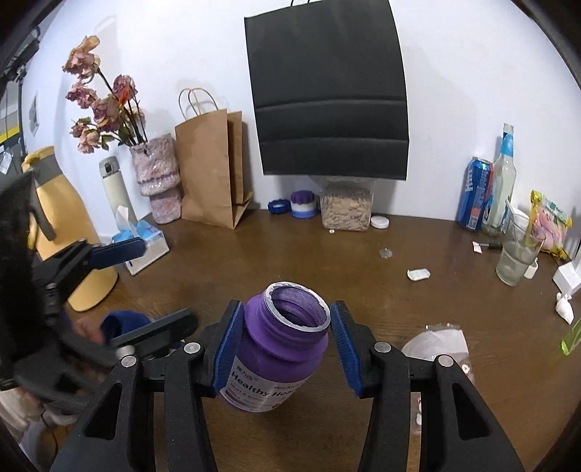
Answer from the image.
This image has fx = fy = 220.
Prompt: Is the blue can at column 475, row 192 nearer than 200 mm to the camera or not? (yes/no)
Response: no

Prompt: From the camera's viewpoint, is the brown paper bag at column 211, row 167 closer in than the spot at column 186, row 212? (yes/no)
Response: yes

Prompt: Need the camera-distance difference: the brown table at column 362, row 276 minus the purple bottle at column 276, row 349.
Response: 215 mm

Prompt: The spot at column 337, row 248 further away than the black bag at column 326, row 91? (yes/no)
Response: yes

